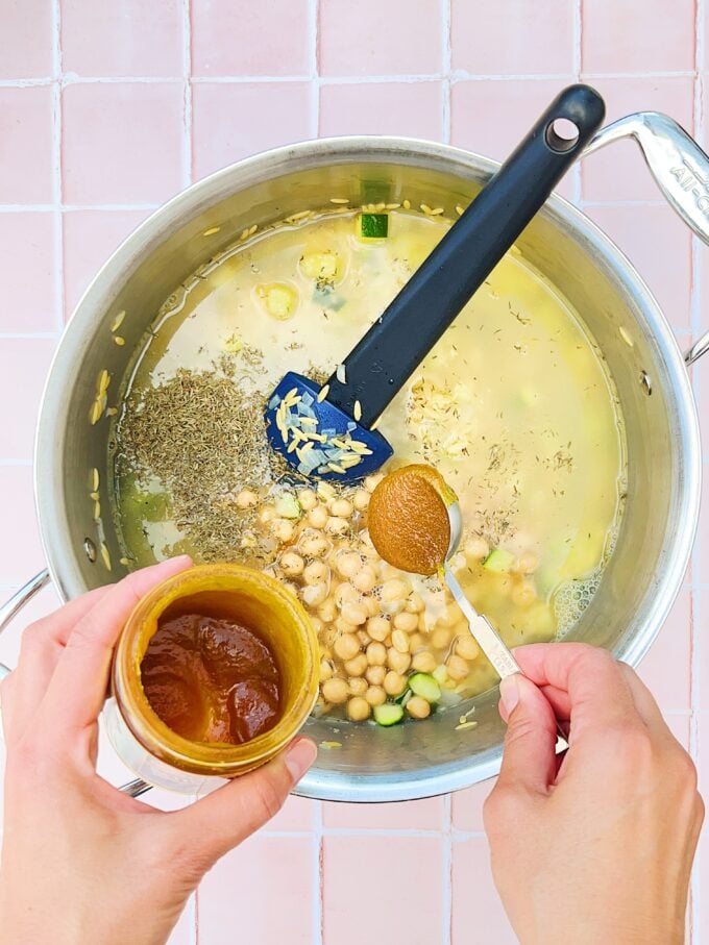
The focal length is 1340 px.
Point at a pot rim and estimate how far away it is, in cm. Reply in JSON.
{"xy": [341, 156], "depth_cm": 50.8}
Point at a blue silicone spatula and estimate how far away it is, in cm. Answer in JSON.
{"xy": [425, 306], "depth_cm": 52.0}
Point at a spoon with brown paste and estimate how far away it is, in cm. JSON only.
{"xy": [430, 545], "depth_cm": 55.8}
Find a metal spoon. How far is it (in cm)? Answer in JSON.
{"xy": [479, 619], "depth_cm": 52.0}
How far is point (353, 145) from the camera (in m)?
0.499
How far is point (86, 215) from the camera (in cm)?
59.6
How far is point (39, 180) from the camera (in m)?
0.598
